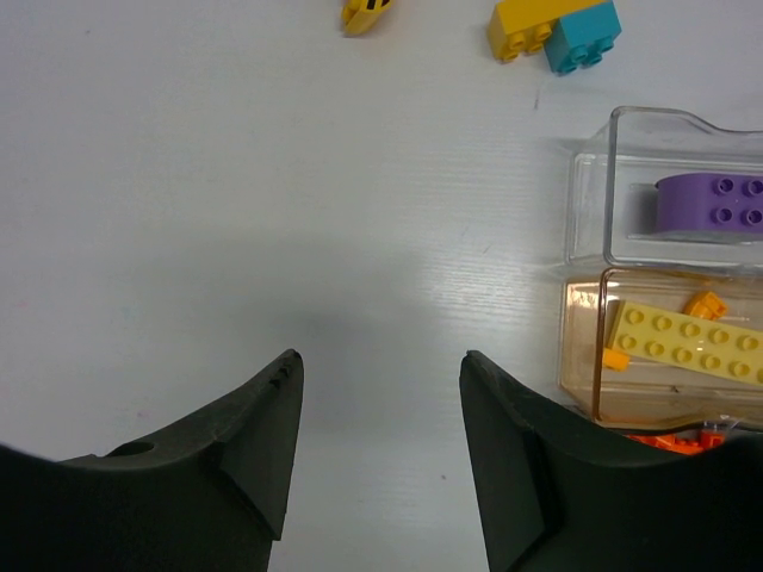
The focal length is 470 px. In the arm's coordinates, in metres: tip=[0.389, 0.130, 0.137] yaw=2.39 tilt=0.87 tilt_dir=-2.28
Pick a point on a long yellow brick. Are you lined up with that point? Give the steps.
Long yellow brick: pixel (687, 346)
Spot straight below the gripper: (395, 332)
Error right in the picture ~ 0.172 m
Error up in the picture ~ -0.009 m
Picture right, in the arm's axes = (cos(yaw), sin(yaw)) = (cos(2.39), sin(2.39)) = (-0.731, 0.683)
Picture up, in the arm's axes = (-sin(yaw), cos(yaw)) = (-0.683, -0.731)
Move = error right * picture right + error up * picture up = 0.172 * (-0.731, 0.683) + (-0.009) * (-0.683, -0.731) = (-0.120, 0.124) m
Goal = tip + move = (0.389, 0.130) + (-0.120, 0.124) = (0.269, 0.254) m
Distance to move = sqrt((-0.120)**2 + 0.124**2) = 0.173 m
Lined up (within 0.02 m)? 0.173 >= 0.02, so no
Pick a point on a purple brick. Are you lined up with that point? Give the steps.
Purple brick: pixel (709, 203)
Spot straight below the gripper: (395, 332)
Error right in the picture ~ 0.173 m
Error up in the picture ~ 0.071 m
Picture right, in the arm's axes = (cos(yaw), sin(yaw)) = (cos(2.39), sin(2.39)) = (-0.731, 0.683)
Picture up, in the arm's axes = (-sin(yaw), cos(yaw)) = (-0.683, -0.731)
Move = error right * picture right + error up * picture up = 0.173 * (-0.731, 0.683) + 0.071 * (-0.683, -0.731) = (-0.175, 0.066) m
Goal = tip + move = (0.389, 0.130) + (-0.175, 0.066) = (0.214, 0.196) m
Distance to move = sqrt((-0.175)**2 + 0.066**2) = 0.187 m
Lined up (within 0.02 m)? 0.187 >= 0.02, so no
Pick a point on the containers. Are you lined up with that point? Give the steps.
Containers: pixel (591, 191)
Spot straight below the gripper: (395, 332)
Error right in the picture ~ 0.125 m
Error up in the picture ~ 0.088 m
Picture right, in the arm's axes = (cos(yaw), sin(yaw)) = (cos(2.39), sin(2.39)) = (-0.731, 0.683)
Picture up, in the arm's axes = (-sin(yaw), cos(yaw)) = (-0.683, -0.731)
Move = error right * picture right + error up * picture up = 0.125 * (-0.731, 0.683) + 0.088 * (-0.683, -0.731) = (-0.151, 0.021) m
Goal = tip + move = (0.389, 0.130) + (-0.151, 0.021) = (0.238, 0.151) m
Distance to move = sqrt((-0.151)**2 + 0.021**2) = 0.152 m
Lined up (within 0.02 m)? 0.152 >= 0.02, so no
